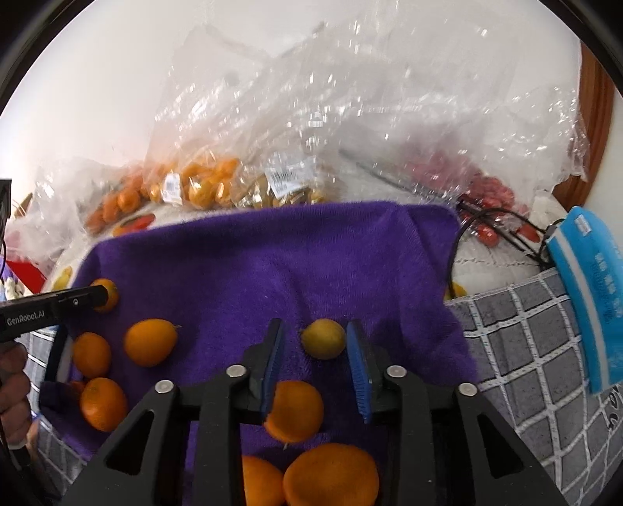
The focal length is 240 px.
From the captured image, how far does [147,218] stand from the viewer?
0.277 meters

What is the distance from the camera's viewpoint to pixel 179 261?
0.645 ft

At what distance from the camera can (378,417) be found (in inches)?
2.40

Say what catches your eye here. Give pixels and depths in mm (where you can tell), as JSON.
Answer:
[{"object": "blue tissue pack", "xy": [593, 295]}, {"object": "grey checked cloth", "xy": [526, 350]}, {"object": "yellow fruit", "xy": [323, 337], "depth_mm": 123}]

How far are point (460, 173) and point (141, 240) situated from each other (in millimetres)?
304

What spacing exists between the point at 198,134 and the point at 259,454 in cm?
31.3

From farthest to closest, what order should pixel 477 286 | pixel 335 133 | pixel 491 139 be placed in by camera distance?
pixel 491 139 > pixel 335 133 > pixel 477 286

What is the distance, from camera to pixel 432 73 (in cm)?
11.0

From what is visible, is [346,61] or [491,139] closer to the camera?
[346,61]

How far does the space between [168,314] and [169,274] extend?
4.2 cm

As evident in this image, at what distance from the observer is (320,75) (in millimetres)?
164

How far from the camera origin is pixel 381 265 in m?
0.163

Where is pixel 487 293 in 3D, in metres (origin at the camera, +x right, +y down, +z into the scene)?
(0.134, 0.029, 0.145)

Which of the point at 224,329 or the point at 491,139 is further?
the point at 491,139

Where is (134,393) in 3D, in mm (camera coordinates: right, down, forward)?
(-131, 101, 118)

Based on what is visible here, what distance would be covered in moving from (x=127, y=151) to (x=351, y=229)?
0.434 m

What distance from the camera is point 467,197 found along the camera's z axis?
187 millimetres

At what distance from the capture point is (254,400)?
6.5 cm
